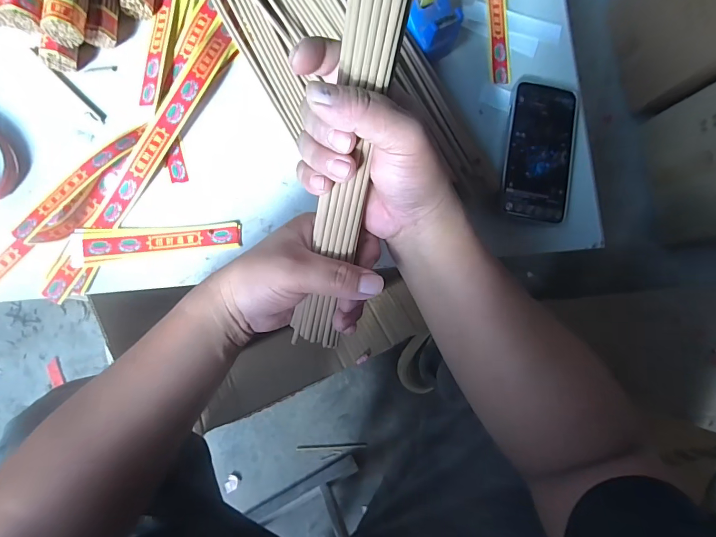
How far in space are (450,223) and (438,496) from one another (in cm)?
29.6

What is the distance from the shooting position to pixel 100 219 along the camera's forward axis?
0.369 meters

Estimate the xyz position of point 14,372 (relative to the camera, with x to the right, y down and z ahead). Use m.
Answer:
(-0.671, 0.203, 0.703)

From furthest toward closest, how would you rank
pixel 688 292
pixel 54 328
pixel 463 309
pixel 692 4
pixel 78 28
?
1. pixel 688 292
2. pixel 692 4
3. pixel 54 328
4. pixel 78 28
5. pixel 463 309

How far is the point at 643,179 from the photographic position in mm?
932

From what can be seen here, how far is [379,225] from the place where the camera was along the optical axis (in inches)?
10.91

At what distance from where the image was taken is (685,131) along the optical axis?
0.857 metres

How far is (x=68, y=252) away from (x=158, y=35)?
0.790 feet

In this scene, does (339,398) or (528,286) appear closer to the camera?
(339,398)

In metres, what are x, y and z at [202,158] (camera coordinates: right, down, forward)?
(-0.167, -0.117, 0.403)

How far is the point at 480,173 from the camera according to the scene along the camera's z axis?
39.9 cm

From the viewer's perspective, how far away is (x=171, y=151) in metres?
0.386

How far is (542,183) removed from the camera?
43.7 cm

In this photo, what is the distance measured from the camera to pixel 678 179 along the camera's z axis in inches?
34.60

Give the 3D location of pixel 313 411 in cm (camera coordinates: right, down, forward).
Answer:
(-9.6, 30.5, 79.9)

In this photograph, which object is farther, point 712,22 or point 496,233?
point 712,22

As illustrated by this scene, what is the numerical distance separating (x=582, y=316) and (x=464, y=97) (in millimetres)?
644

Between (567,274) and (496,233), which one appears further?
(567,274)

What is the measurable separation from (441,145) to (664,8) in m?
0.872

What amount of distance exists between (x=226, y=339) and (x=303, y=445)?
593 millimetres

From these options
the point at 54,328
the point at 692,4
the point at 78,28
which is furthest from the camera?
the point at 692,4

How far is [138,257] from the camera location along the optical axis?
37.2cm

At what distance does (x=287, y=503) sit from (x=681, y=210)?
1.054 meters
